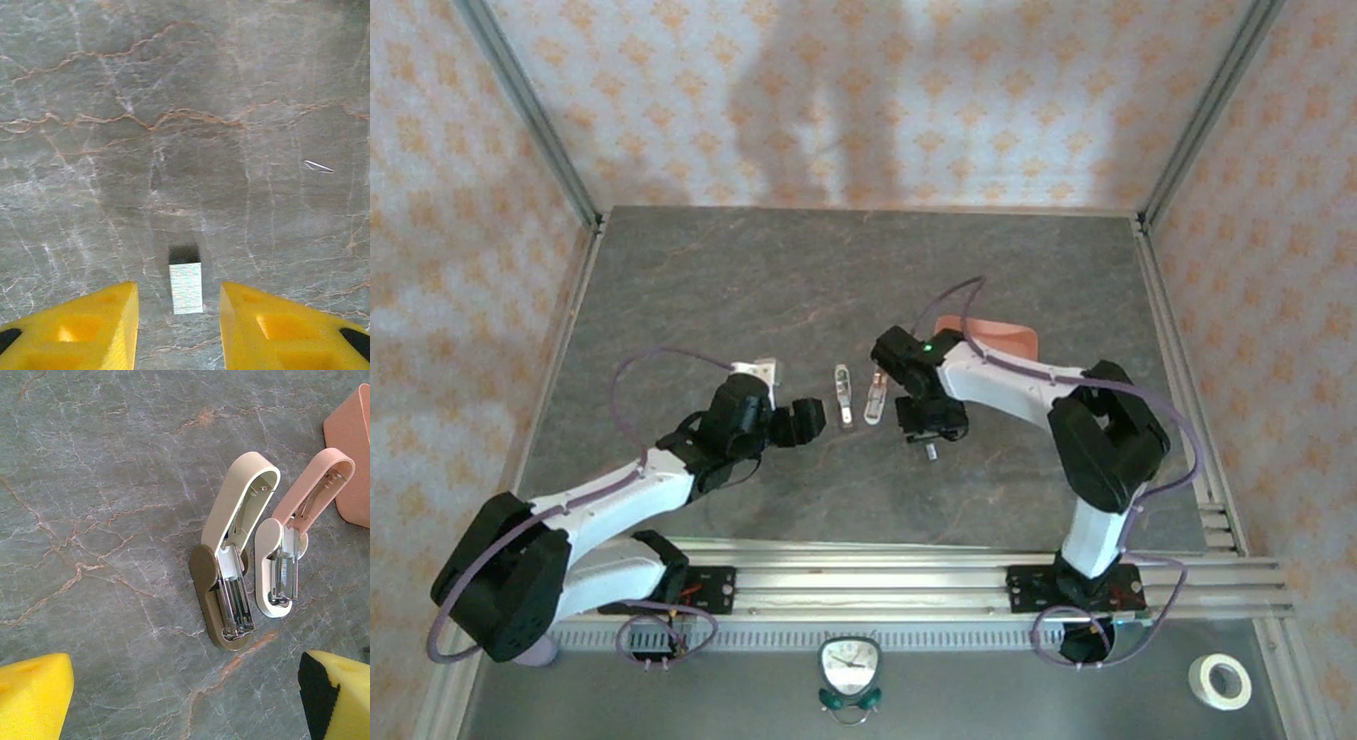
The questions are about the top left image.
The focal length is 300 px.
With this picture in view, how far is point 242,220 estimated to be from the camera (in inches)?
4.59

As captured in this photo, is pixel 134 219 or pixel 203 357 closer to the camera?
pixel 134 219

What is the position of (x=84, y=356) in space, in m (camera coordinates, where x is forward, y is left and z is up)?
(0.055, 0.019, -0.032)

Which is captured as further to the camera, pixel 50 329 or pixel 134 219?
pixel 134 219

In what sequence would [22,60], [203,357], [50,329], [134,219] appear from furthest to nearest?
[203,357]
[134,219]
[22,60]
[50,329]

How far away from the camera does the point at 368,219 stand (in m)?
0.120

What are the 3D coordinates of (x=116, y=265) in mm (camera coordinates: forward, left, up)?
(122, 28, -33)

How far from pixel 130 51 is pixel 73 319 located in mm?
75

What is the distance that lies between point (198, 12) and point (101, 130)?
0.153 ft

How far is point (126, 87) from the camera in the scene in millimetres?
94

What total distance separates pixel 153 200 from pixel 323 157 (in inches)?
2.47

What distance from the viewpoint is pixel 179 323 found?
137 mm

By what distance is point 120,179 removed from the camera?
0.350ft

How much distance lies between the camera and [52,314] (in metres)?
0.070

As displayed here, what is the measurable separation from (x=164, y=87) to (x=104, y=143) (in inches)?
1.07

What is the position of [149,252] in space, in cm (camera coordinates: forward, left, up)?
(12.0, 1.4, -2.7)

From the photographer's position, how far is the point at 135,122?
0.099m

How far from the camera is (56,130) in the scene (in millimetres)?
98

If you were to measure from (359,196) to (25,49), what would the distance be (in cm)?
12.5

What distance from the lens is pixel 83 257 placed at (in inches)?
4.70

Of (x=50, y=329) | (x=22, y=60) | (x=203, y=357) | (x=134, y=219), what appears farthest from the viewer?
(x=203, y=357)

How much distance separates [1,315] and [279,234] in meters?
0.123
